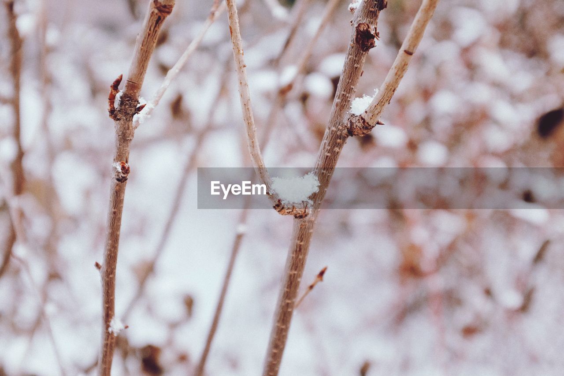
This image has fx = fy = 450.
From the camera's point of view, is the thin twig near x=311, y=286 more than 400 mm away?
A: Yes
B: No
B: No
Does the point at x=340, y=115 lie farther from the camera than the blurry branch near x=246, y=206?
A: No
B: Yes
A: No
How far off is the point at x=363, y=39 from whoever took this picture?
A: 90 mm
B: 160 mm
B: 160 mm
